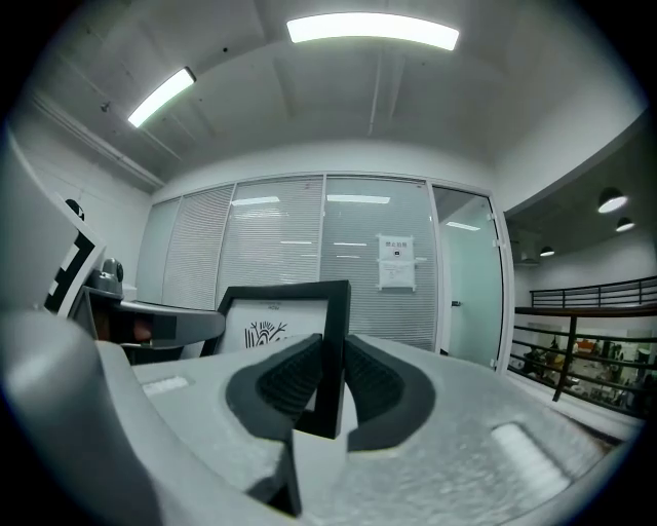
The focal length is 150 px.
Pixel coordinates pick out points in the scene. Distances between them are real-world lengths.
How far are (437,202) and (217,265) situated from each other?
8.799 feet

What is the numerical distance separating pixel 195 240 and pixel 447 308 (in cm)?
382.3

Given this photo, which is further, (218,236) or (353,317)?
(218,236)

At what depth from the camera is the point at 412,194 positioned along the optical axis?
153.7 centimetres

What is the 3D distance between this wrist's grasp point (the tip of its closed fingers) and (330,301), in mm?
25

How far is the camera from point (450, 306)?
6.685 feet

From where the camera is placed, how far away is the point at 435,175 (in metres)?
1.574

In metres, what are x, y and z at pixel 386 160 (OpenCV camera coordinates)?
(0.697, -1.174, 1.652)

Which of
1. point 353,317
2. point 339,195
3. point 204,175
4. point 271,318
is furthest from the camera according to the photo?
point 204,175

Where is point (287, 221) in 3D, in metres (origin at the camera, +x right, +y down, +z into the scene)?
(-0.437, -0.382, 1.597)

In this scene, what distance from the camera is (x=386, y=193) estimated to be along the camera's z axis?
155.9 cm

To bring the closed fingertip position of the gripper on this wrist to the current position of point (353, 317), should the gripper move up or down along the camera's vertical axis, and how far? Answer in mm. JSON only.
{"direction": "down", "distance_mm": 496}

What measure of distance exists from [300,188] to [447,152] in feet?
6.900

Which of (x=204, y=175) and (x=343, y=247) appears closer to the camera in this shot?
(x=343, y=247)

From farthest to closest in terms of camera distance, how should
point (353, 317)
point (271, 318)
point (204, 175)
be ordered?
point (204, 175), point (353, 317), point (271, 318)

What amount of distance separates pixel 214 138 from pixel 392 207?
323.1 cm

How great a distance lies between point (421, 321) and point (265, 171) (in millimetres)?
2446

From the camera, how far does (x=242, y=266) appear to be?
5.102 ft

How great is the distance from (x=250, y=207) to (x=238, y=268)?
2.411ft

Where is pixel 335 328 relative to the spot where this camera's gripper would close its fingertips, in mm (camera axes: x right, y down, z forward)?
(12, 1, 6)

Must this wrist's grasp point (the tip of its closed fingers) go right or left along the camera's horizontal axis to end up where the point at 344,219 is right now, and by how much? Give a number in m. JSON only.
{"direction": "right", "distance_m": 0.161}

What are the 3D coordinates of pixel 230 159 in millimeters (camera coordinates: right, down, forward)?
(-1474, -1459, 1871)

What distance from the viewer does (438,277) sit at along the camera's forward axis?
134.1 cm

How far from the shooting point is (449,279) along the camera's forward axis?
63.32 inches

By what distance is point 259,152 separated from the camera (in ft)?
6.009

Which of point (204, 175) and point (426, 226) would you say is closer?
point (426, 226)

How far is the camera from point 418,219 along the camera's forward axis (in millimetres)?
1475
